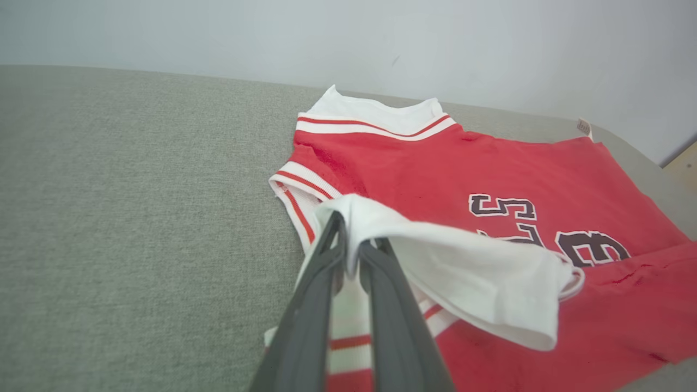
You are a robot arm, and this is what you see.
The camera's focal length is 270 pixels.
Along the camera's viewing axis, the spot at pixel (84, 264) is 13 centimeters out.
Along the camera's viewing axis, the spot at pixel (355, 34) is 44 centimeters out.
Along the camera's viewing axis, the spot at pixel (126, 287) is 12 centimeters out.
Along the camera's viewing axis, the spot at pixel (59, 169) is 16 centimeters out.
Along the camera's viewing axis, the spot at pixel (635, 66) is 60 centimeters out.
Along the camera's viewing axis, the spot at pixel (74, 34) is 35 centimeters out.
